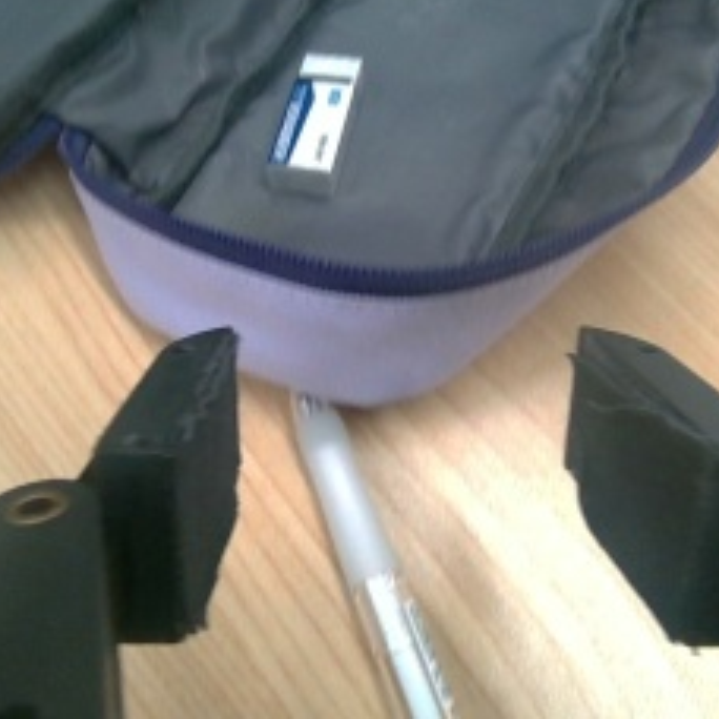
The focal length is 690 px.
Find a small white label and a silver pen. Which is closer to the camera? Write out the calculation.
Small white label: at (316, 111), depth ≈ 19.0 cm
Silver pen: at (370, 578), depth ≈ 14.3 cm
Depths: 14.3 < 19.0
Closer to the camera: silver pen
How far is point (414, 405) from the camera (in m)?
0.168
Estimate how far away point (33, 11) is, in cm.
20.2
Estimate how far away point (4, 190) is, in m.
0.207
